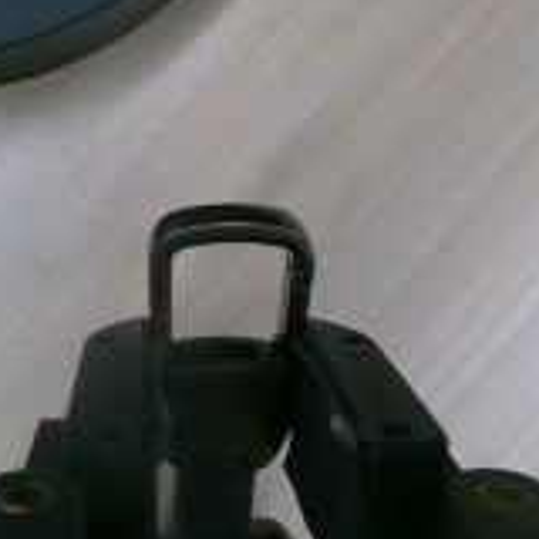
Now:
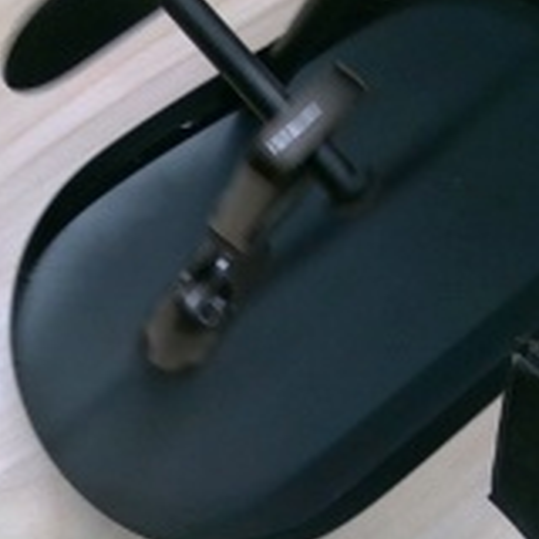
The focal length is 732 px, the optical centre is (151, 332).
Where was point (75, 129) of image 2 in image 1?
out of view
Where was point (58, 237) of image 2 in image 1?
out of view
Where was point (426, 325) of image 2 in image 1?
out of view
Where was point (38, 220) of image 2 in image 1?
out of view
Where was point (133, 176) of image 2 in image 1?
out of view
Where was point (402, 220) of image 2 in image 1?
out of view
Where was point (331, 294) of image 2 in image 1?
out of view
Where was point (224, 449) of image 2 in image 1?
out of view
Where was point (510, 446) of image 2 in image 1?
on the gripper
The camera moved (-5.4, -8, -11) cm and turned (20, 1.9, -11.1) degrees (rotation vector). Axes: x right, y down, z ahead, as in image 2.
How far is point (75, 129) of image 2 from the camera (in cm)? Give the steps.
Match in image 1: out of view, so can't triangulate
Depth by eye ≈ 28.6 cm
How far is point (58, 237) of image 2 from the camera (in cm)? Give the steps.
Match in image 1: out of view, so can't triangulate
Depth by eye ≈ 27.4 cm
